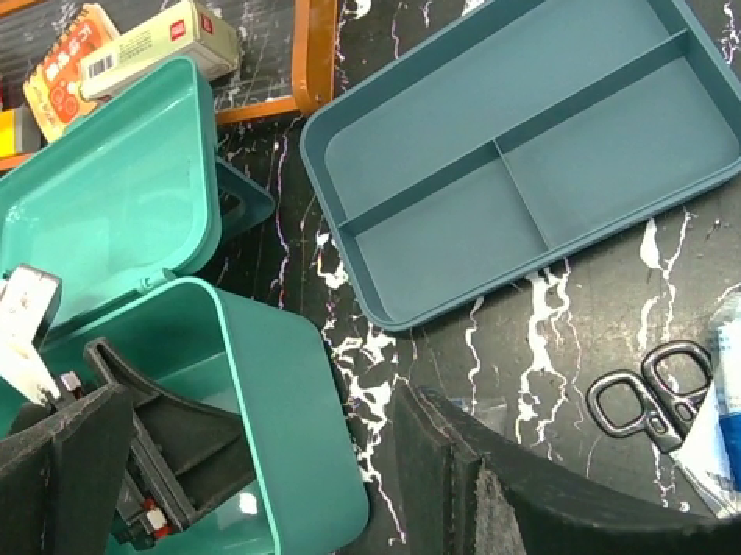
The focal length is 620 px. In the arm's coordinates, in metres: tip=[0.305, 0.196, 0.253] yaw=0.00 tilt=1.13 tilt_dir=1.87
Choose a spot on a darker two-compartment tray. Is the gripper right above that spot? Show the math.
Darker two-compartment tray: pixel (604, 119)
Where the gripper would land: (486, 415)
Gap right in the image ≈ 0.075 m
Gap up in the image ≈ 0.162 m
Image right, in the arm's axes = (cos(yaw), sin(yaw)) = (cos(0.00), sin(0.00)) = (1.000, 0.000)
Image up, in the arm's axes = (-sin(yaw), cos(yaw)) = (0.000, 1.000)
Move = gap right · image right + gap up · image up = 0.075 · (1.000, 0.000) + 0.162 · (0.000, 1.000) = (0.075, 0.162) m
Goal = tip + move = (0.305, 0.196) + (0.075, 0.162) = (0.380, 0.358) m
Length of the move = √(0.075² + 0.162²) = 0.179 m
Lined up (within 0.02 m)? 0.179 ≥ 0.02, so no
